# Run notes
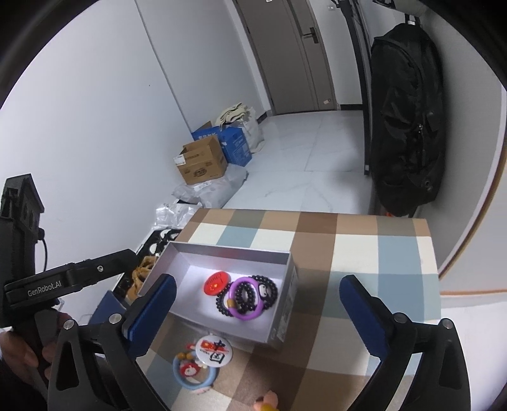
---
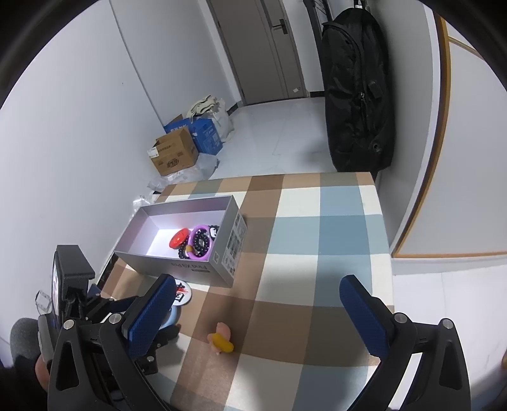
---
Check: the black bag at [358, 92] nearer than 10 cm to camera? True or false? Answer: false
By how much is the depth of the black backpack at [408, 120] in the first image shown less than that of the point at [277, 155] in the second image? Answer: 95.8 cm
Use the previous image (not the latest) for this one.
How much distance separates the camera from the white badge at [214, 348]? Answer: 18.4 cm
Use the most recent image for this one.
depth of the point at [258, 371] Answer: 14.7 cm
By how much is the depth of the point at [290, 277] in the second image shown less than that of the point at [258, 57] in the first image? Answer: 152.9 cm
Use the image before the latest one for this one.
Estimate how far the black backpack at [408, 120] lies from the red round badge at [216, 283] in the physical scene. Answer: 42.4 cm
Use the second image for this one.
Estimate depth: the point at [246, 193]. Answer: 33.9 cm
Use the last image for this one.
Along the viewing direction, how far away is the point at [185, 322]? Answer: 20.1 cm
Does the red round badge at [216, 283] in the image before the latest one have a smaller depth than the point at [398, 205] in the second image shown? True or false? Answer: true
